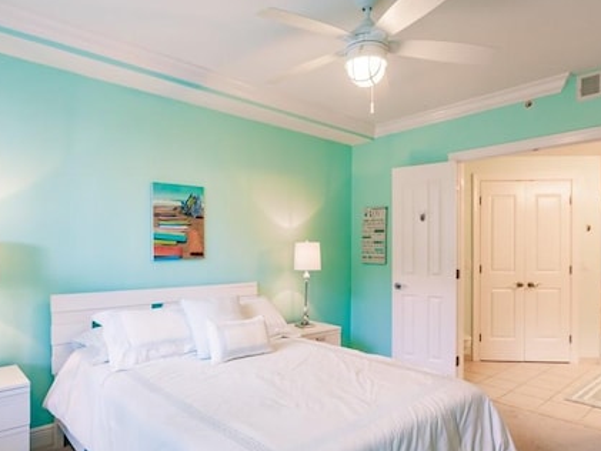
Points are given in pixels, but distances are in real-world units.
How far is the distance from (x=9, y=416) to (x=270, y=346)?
1.51 metres

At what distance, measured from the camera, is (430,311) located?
3.98 meters

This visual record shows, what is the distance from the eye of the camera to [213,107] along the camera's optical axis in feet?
11.7

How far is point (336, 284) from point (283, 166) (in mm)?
1468

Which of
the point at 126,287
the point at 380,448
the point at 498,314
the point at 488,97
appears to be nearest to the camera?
the point at 380,448

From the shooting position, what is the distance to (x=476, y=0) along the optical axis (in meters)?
2.33

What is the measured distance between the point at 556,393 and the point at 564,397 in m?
0.12

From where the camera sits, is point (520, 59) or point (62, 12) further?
point (520, 59)

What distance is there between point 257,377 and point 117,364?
82 centimetres

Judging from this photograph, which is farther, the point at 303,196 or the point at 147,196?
the point at 303,196

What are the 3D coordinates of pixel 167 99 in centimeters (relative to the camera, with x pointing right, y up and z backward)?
(-106, 99, -332)

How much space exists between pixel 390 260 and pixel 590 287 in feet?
9.37

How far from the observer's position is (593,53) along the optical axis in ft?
9.81

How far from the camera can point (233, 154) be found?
12.2 feet

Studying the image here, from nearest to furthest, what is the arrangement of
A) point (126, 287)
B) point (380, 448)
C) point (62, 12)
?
point (380, 448)
point (62, 12)
point (126, 287)

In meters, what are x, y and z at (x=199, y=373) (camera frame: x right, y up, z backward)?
(-0.57, -0.82, -2.22)

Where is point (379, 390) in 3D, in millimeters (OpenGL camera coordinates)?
(377, -800, -1952)

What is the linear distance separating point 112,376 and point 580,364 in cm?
515

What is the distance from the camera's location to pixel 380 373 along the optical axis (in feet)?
7.30

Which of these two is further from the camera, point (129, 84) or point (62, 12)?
point (129, 84)

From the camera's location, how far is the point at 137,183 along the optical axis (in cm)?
311

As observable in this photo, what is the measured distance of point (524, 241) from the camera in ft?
16.8

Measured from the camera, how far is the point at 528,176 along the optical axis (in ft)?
17.1
